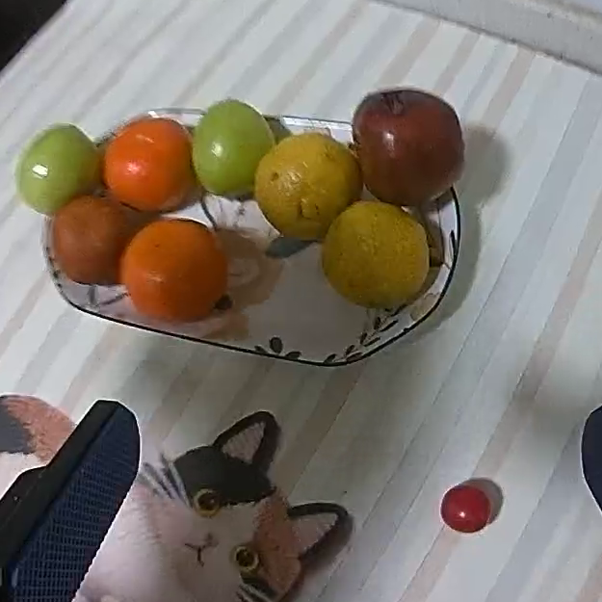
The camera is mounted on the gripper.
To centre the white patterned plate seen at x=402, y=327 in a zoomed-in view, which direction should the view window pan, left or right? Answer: right
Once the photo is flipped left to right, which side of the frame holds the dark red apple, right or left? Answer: left
